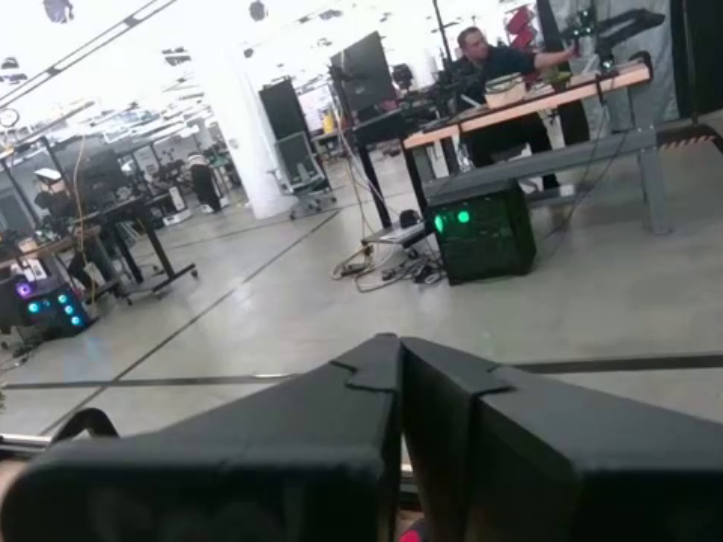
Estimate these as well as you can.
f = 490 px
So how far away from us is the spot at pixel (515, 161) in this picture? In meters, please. 2.870
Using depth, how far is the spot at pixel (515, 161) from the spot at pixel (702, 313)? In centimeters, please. 130.5
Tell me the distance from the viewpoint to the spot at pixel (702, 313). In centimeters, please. 195.3
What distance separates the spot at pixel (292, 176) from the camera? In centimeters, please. 555.7
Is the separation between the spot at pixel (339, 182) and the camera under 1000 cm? yes
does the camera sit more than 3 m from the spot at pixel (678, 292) no
